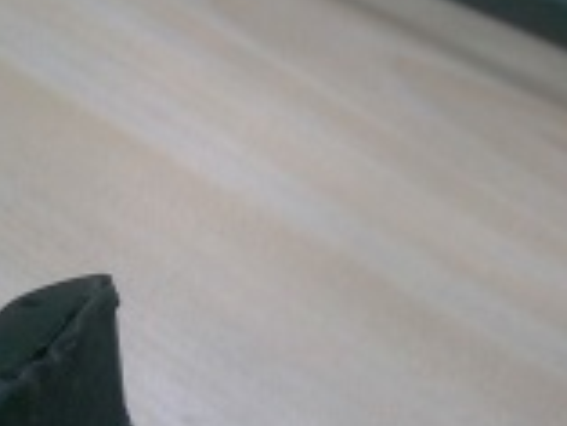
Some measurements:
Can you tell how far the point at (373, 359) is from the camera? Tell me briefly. 15.0 cm or so.
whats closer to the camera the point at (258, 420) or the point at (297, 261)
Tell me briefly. Closer: the point at (258, 420)
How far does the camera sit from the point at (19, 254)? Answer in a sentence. It's about 17.0 cm away.
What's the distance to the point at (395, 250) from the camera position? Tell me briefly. Close to 16.8 cm.
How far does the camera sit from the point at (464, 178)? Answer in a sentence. The depth is 18.3 cm.
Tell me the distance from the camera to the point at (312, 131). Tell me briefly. Depth: 19.5 cm.
